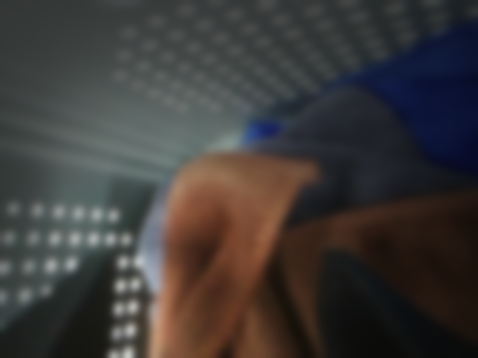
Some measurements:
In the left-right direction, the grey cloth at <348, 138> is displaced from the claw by 4.9 cm right.
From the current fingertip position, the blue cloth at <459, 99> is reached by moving 8.1 cm right, 3.2 cm up and 5.8 cm forward.
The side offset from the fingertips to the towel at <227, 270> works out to 0.3 cm right.
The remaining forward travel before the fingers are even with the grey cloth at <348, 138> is 6.6 cm.
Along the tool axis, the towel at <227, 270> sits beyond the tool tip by 0.9 cm.
